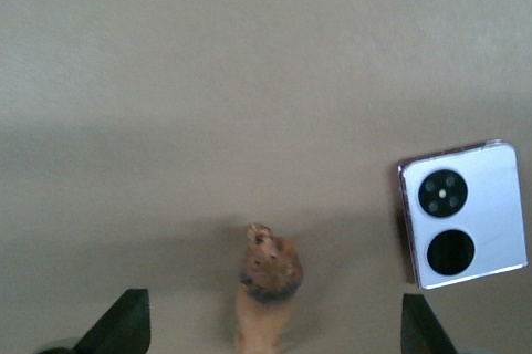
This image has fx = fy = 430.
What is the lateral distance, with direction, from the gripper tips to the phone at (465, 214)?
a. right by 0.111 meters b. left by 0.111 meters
a. right by 0.111 meters

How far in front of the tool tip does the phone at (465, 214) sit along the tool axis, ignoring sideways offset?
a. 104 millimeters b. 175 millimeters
a. 104 millimeters

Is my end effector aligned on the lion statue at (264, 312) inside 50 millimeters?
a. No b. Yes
b. Yes

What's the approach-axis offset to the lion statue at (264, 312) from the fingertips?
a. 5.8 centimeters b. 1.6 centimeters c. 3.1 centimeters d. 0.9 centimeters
a. 5.8 centimeters

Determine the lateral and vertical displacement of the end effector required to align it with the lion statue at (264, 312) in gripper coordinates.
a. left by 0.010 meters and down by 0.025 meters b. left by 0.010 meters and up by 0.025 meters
a. left by 0.010 meters and down by 0.025 meters

